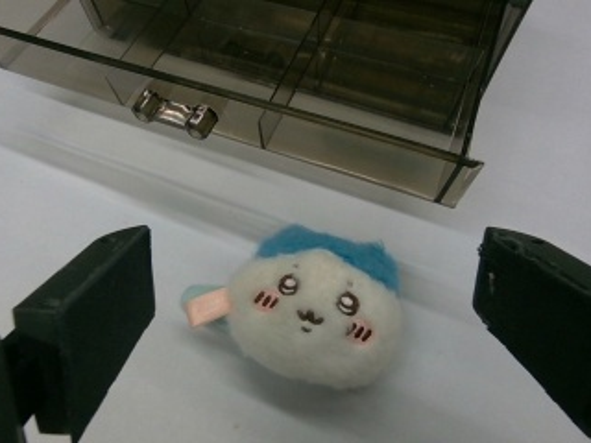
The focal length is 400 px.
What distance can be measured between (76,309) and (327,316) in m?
0.083

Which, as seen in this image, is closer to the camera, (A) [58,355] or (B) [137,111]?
(A) [58,355]

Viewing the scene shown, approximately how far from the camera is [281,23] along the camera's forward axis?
195 millimetres

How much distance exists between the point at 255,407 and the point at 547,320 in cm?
10.7

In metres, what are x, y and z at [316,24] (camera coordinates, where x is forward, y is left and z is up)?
(0.188, -0.010, 0.092)

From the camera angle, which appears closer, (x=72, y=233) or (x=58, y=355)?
(x=58, y=355)

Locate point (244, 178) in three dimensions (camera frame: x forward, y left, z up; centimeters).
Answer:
(19.9, 2.5, 2.2)

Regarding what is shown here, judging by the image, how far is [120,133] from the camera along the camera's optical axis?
21.4 centimetres

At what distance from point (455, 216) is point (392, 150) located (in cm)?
7.0

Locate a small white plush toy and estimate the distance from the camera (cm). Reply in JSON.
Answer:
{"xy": [313, 320], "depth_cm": 13.0}

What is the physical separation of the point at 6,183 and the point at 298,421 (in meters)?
0.182

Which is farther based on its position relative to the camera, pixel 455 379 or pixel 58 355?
pixel 455 379

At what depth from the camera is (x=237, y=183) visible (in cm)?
19.7

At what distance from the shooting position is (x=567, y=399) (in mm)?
72

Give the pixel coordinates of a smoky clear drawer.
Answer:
(257,74)

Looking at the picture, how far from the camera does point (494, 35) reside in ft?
0.509

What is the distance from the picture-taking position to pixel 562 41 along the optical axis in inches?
9.75

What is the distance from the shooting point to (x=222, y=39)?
0.207 m

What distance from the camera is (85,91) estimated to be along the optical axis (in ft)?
0.600
